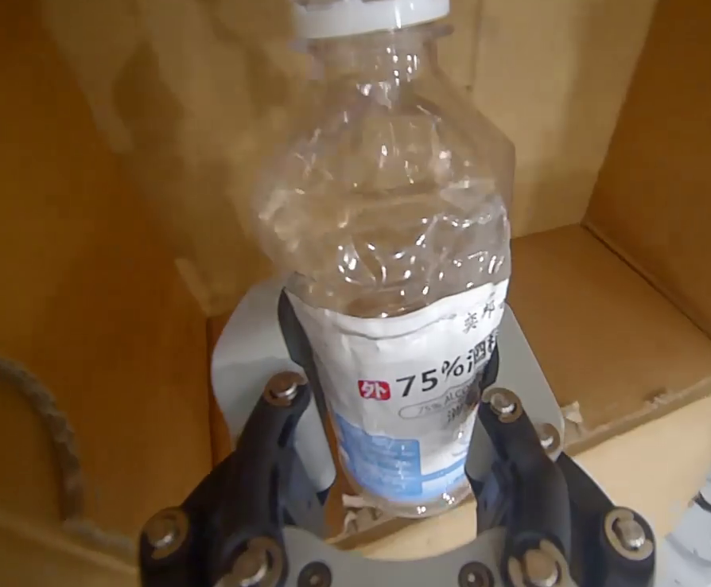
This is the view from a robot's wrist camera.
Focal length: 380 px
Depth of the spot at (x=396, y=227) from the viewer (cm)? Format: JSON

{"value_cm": 8.2}

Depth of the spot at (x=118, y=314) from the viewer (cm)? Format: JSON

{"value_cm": 14.1}

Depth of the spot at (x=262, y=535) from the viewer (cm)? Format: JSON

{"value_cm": 6.4}

